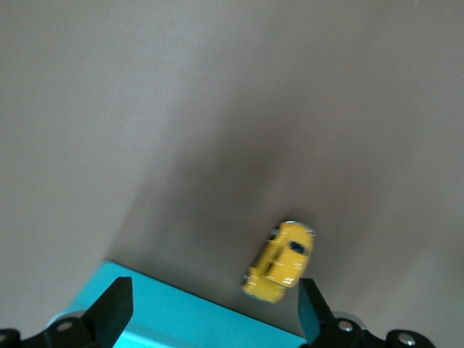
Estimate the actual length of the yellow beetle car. It measures roughly 9.3 cm.
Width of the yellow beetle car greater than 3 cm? yep
